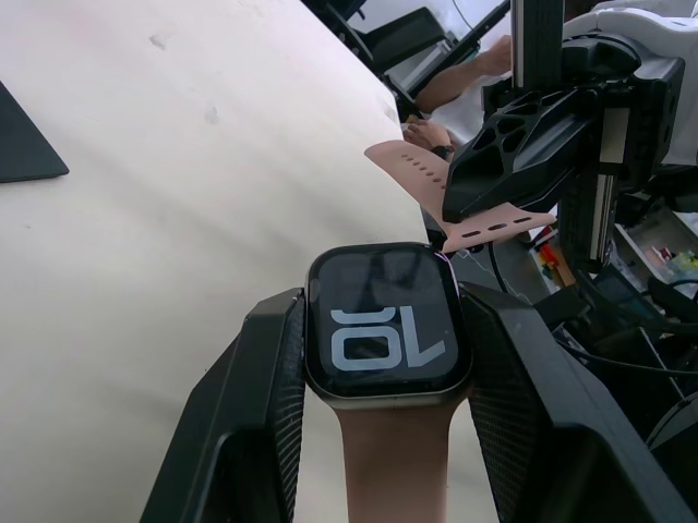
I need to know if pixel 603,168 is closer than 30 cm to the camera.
yes
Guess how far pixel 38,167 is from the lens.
around 14.3 cm
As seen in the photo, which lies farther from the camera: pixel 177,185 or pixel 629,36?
pixel 177,185
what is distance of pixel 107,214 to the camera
around 15.7 cm
